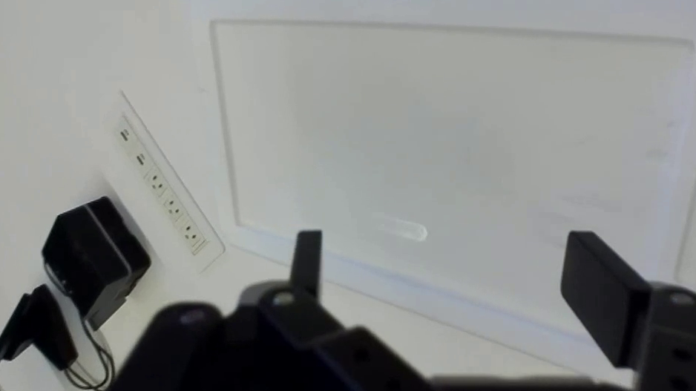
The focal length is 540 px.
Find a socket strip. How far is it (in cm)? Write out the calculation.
Pixel: (133, 139)
Edges: (119, 116), (213, 260)
Apparent span = sqrt((213 - 119)^2 + (260 - 116)^2) = 172 px
Physical span: about 22.1 cm
Distance = focal length * physical span / apparent span = 540 * 22.1 / 172 = 69.4 cm
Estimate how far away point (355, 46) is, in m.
0.318
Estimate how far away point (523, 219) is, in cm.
29.7
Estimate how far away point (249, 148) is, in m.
0.407
